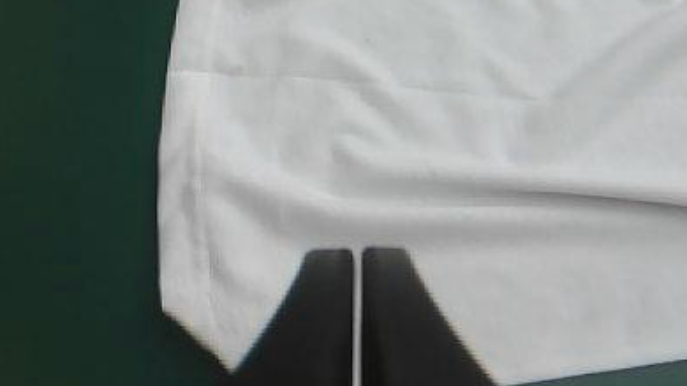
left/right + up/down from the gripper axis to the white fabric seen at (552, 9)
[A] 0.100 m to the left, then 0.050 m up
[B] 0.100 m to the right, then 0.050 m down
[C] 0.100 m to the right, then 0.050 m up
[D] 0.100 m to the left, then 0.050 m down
[B] 0.100 m to the right, then 0.050 m down
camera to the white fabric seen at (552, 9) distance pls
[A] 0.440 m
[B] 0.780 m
[A] 0.440 m
